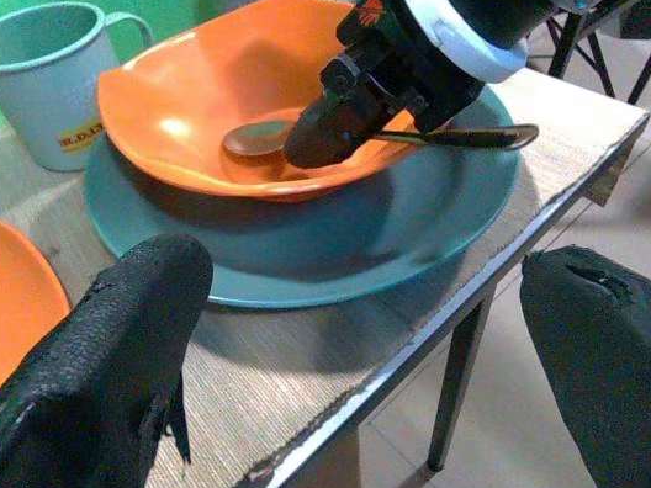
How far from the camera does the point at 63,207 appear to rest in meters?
0.302

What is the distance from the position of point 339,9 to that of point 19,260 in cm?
23.4

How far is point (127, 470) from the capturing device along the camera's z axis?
6.9cm

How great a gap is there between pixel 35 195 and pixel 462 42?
0.277 m

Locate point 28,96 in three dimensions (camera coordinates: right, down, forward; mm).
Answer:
(-167, -83, 277)

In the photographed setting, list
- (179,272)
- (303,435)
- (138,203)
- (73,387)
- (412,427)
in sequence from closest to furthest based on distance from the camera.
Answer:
1. (73,387)
2. (179,272)
3. (303,435)
4. (138,203)
5. (412,427)

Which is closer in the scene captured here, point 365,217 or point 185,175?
point 185,175

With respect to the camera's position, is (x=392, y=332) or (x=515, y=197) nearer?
(x=392, y=332)

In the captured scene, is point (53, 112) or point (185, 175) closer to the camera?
point (185, 175)

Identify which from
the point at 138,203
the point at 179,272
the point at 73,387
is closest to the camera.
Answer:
the point at 73,387

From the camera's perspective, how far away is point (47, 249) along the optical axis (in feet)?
0.918

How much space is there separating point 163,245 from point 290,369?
0.480ft

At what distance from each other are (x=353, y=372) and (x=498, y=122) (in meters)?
0.149

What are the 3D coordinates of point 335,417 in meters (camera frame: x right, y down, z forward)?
(0.004, 0.070, 0.207)

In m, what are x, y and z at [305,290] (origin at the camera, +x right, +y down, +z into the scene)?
(-0.008, 0.019, 0.210)

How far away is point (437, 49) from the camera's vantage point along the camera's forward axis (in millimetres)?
168

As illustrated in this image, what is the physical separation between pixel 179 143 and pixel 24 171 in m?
0.129

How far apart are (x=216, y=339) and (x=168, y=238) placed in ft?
0.500

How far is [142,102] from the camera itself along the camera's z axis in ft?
0.900

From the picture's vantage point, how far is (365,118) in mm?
197

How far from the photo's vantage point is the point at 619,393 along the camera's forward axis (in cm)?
7.2

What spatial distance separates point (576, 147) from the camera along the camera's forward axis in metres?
0.290

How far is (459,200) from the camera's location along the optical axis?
24.3 centimetres
